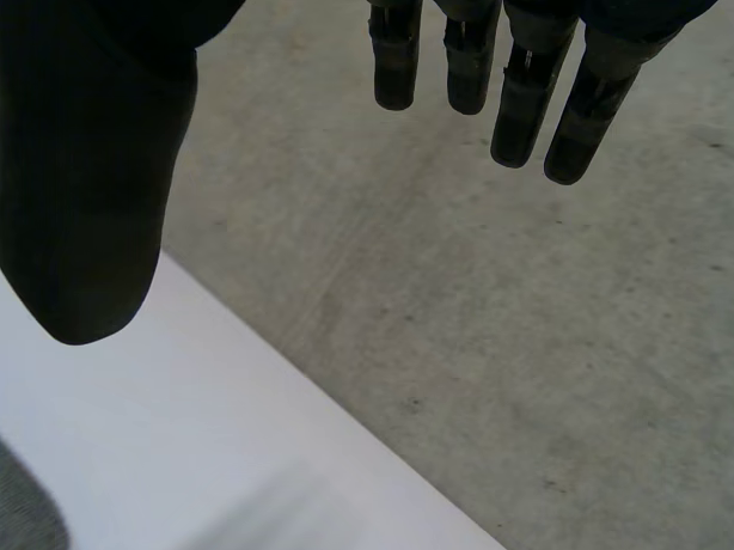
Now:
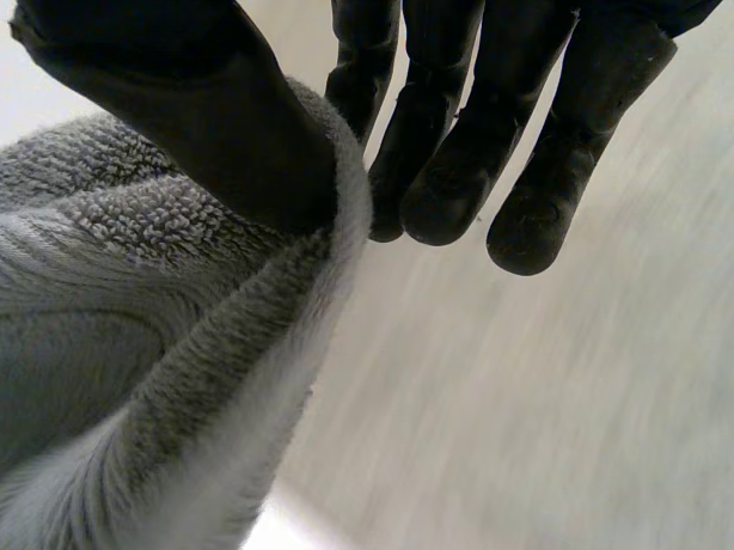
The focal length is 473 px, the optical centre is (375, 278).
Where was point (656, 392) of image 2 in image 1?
[697, 318]
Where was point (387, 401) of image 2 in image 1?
[437, 303]
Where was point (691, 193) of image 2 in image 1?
out of view
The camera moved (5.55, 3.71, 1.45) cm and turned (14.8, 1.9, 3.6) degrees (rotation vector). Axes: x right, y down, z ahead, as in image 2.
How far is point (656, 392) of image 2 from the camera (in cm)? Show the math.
Same point in image 1: (697, 318)
Lens distortion: small
Corrected for the turn = (697, 318) rotated by (-14.8, -1.9, -3.6) degrees = (696, 423)
Disparity in x = 696 - 656 = 40 px
Pixels from centre = 696 - 375 = 321 px
Depth = (focal length * move right - pixels from centre * move ahead) / disparity = (473 * 5.55 - 321 * 1.45) / 40 = (2625.15 - 465.45) / 40 = 2159.7 / 40 = 54.0 cm
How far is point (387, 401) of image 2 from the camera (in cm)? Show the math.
Same point in image 1: (437, 303)
Lens distortion: small
Corrected for the turn = (437, 303) rotated by (-14.8, -1.9, -3.6) degrees = (429, 426)
Disparity in x = 429 - 387 = 42 px
Pixels from centre = 429 - 375 = 54 px
Depth = (focal length * move right - pixels from centre * move ahead) / disparity = (473 * 5.55 - 54 * 1.45) / 42 = (2625.15 - 78.3) / 42 = 2546.85 / 42 = 60.6 cm
